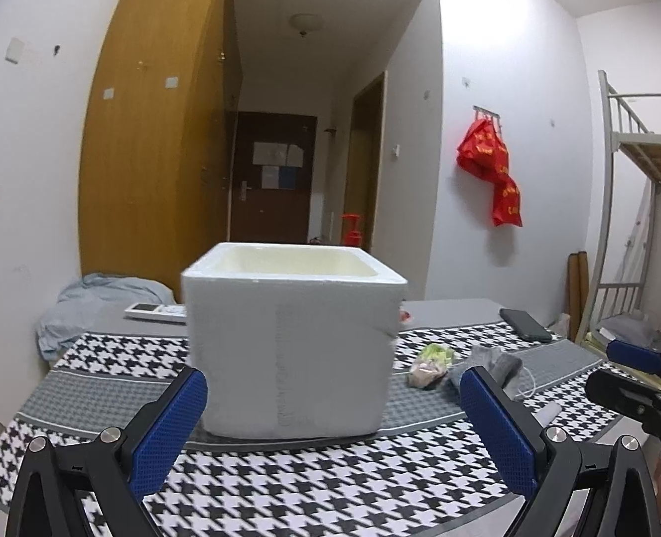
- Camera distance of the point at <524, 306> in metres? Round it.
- 1.8 metres
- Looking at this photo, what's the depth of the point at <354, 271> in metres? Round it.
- 0.3 metres
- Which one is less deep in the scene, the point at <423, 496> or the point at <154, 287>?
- The point at <423, 496>
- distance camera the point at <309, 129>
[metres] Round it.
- 3.8 metres
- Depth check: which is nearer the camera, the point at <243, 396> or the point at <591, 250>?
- The point at <243, 396>
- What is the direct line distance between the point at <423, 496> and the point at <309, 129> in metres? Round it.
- 4.1 metres
